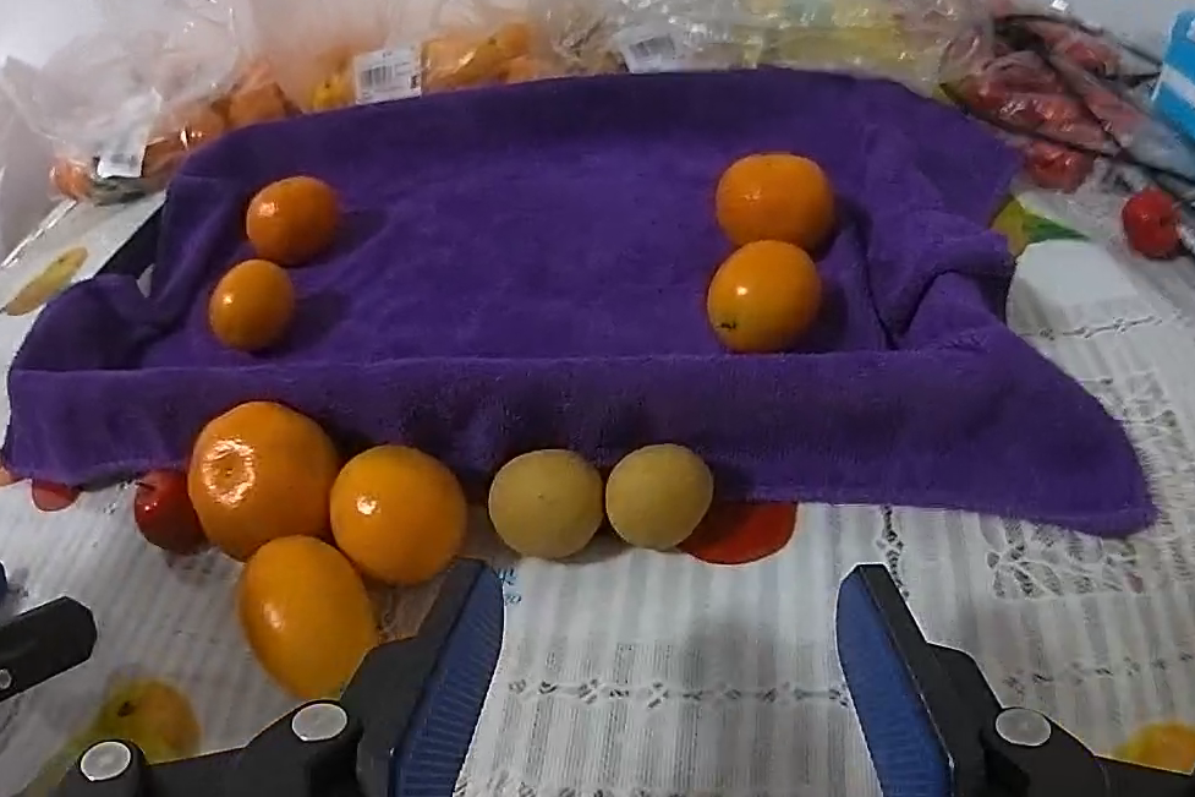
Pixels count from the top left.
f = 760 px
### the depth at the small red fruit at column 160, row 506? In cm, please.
~18.0 centimeters

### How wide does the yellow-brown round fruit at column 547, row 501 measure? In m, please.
~0.027 meters

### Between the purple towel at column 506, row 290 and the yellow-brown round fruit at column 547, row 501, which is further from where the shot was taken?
The purple towel

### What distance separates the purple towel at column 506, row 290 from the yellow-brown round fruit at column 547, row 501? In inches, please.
~4.3 inches

